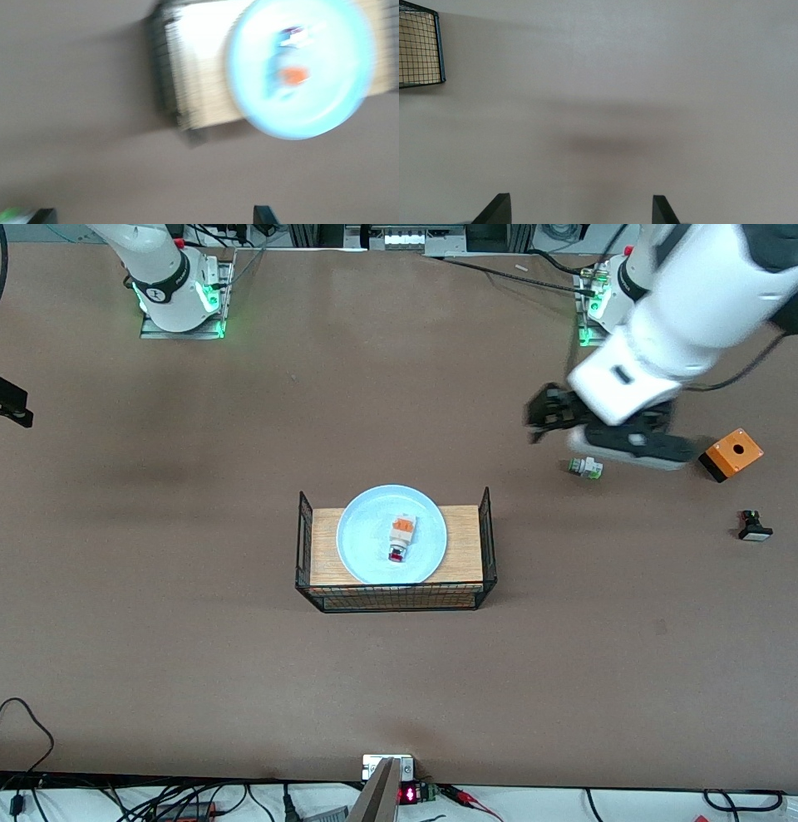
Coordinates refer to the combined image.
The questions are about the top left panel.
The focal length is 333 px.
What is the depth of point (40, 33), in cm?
50.7
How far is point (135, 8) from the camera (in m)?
0.530
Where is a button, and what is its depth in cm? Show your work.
Position in the image: (295, 76)
Opposite edges: (279, 76), (309, 76)
Span in pixels = 309 - 279 = 30 px
Actual span ≈ 3.8 cm
Depth = focal length * actual span / span in pixels = 333 * 3.8 / 30 = 42.2 cm
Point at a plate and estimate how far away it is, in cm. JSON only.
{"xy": [329, 94], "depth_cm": 41.7}
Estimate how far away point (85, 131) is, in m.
0.533
